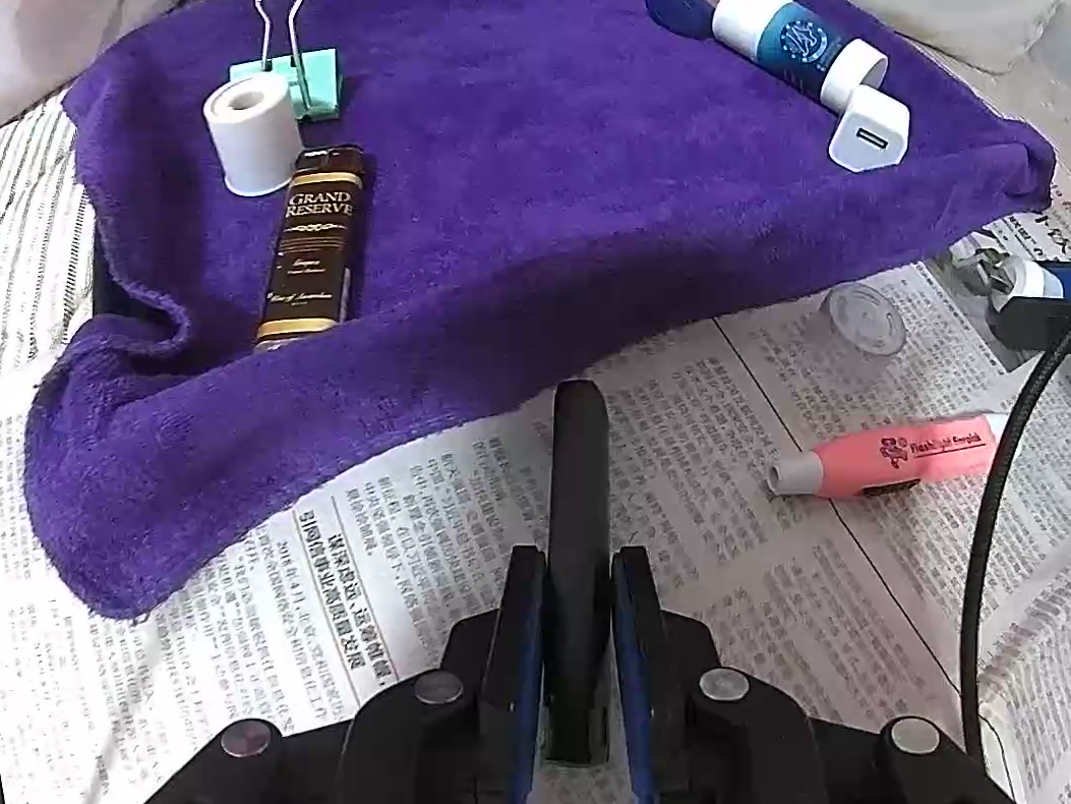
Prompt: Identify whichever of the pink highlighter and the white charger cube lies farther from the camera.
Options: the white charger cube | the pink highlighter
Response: the white charger cube

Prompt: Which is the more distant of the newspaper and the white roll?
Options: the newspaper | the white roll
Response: the white roll

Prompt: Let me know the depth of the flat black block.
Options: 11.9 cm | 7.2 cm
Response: 11.9 cm

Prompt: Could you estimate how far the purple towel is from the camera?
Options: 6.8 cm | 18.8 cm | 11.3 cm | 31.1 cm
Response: 18.8 cm

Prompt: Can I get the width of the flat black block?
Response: 1.2 cm

